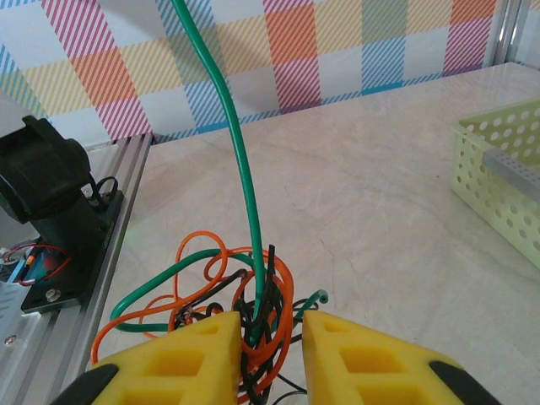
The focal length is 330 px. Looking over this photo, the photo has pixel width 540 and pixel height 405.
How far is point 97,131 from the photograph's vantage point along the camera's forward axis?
2.126 ft

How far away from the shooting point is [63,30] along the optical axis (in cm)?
54.1

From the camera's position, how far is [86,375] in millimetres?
61

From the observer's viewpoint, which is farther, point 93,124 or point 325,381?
point 93,124

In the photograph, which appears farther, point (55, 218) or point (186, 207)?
point (186, 207)

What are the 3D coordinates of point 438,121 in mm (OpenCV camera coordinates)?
(259, -123, 495)

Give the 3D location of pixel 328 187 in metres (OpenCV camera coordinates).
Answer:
(0.078, -0.020, 0.416)

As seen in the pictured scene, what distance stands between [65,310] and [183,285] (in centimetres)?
12.3

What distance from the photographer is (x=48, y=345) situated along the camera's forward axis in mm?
301

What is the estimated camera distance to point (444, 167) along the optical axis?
405mm

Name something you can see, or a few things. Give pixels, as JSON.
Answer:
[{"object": "green cable", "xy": [243, 169]}]

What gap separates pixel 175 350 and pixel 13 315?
0.370m

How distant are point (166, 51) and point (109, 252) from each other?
38.0cm

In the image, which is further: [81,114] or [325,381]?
[81,114]

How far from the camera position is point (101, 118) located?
2.082ft

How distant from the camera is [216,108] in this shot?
656 millimetres

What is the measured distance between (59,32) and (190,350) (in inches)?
25.65

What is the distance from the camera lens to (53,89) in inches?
23.22
